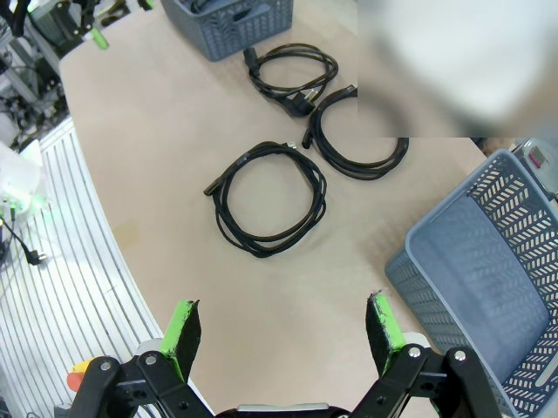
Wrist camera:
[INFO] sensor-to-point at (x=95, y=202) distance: 63 cm
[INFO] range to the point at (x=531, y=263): 38 cm
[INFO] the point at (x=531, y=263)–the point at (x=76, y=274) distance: 86 cm
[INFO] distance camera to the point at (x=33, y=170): 62 cm
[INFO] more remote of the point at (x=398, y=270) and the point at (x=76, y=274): the point at (x=76, y=274)
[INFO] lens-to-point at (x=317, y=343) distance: 39 cm
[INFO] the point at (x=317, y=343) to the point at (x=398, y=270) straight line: 14 cm
